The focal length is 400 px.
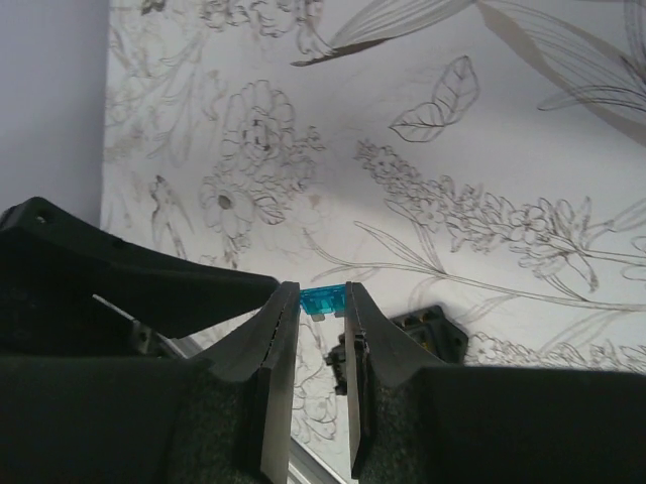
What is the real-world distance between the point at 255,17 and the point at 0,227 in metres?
0.293

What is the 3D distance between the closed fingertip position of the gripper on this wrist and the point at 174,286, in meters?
0.082

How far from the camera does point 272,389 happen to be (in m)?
0.070

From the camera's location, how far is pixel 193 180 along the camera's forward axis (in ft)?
1.504

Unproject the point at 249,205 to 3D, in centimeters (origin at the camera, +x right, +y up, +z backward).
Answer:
(-7.6, 3.9, -39.4)

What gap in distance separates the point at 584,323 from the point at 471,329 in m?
0.064

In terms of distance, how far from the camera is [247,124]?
1.262ft

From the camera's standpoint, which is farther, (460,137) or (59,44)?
(59,44)

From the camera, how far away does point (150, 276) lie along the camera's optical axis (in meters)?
0.186

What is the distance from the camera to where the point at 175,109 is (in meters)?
0.470

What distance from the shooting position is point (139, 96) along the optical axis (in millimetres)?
523

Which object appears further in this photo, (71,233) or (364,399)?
(71,233)

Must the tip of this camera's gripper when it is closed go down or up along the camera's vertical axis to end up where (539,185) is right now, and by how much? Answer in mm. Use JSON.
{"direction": "up", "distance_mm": 52}

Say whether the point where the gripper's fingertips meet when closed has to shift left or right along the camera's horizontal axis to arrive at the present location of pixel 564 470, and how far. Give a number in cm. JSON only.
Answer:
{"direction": "right", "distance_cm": 2.3}

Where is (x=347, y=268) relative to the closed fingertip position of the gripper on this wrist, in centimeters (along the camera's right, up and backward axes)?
(2.3, -0.2, -17.2)

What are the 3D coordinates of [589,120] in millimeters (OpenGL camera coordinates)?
(138, 65, -206)

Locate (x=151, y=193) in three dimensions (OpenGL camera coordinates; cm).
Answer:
(-23.2, 6.8, -52.6)

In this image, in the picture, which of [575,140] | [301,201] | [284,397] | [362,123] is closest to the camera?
[284,397]

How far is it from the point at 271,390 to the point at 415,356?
0.030 metres

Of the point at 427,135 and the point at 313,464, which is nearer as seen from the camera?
the point at 427,135

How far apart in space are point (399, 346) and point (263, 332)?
0.032 m

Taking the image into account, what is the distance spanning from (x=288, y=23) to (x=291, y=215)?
0.165 m

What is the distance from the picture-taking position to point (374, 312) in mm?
111

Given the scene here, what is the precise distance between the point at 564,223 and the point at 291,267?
0.730 feet

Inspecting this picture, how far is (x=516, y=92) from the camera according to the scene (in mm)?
227

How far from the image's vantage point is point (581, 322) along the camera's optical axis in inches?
8.53

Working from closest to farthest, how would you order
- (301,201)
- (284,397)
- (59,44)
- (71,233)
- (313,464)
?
(284,397) < (71,233) < (301,201) < (313,464) < (59,44)
